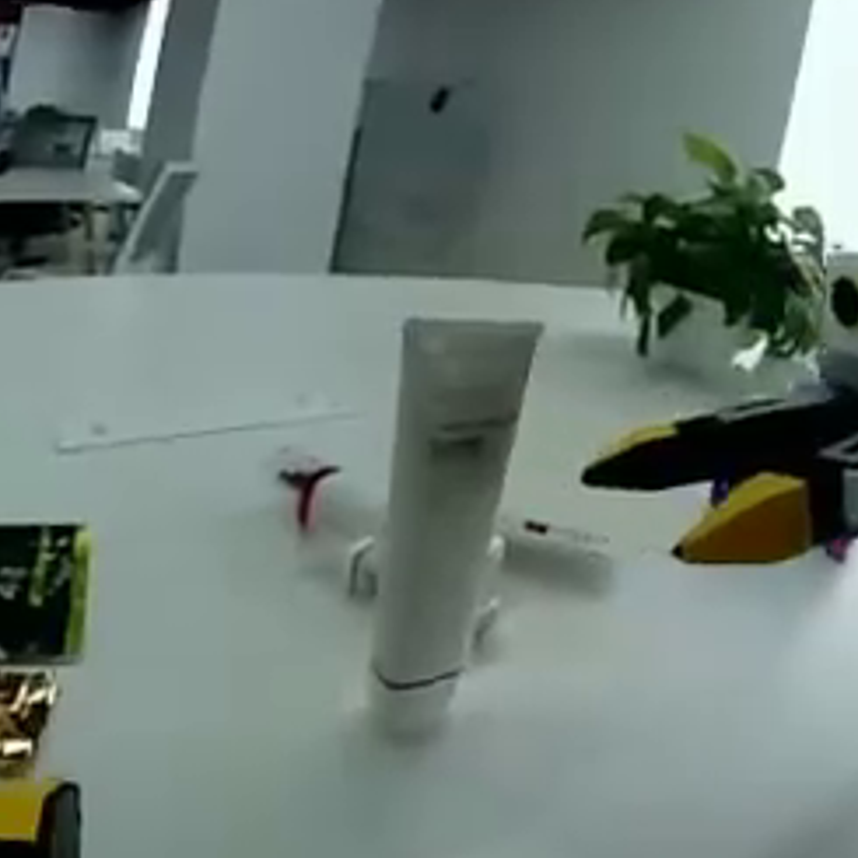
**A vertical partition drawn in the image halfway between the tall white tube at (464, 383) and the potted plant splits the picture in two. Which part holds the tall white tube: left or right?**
left

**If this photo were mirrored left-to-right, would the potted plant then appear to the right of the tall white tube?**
no

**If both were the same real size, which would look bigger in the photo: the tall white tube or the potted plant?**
the tall white tube

